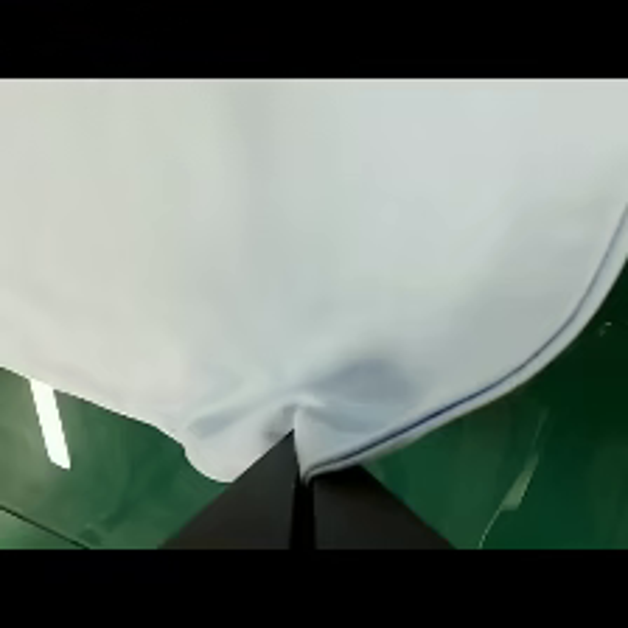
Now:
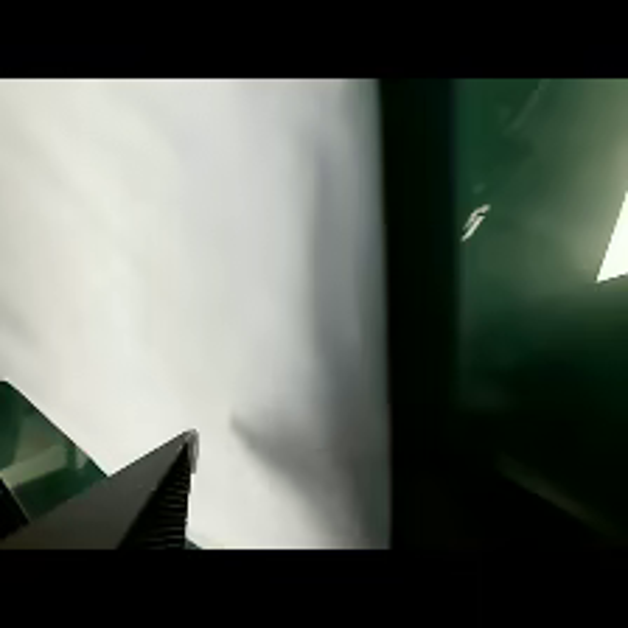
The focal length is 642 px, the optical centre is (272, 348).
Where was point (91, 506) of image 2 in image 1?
on the gripper
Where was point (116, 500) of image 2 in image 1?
on the gripper
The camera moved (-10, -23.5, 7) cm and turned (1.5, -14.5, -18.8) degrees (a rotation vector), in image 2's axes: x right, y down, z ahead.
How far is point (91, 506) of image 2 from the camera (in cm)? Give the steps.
Match in image 1: it moves with the camera, so can't triangulate
Depth ≈ 11.8 cm
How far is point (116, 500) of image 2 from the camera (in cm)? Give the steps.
Match in image 1: it moves with the camera, so can't triangulate
Depth ≈ 12.1 cm
